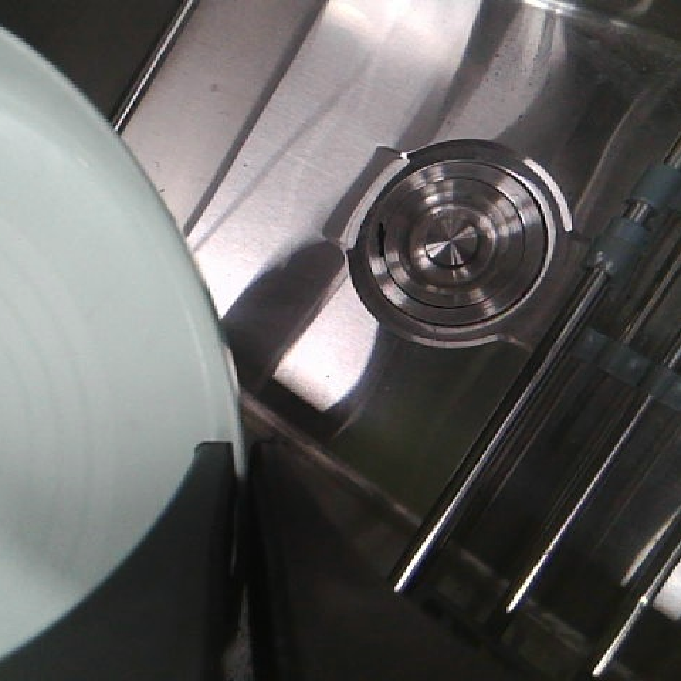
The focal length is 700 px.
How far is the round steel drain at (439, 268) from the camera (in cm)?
43.1
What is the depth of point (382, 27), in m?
0.484
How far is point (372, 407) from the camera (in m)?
0.439
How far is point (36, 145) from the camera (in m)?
0.140
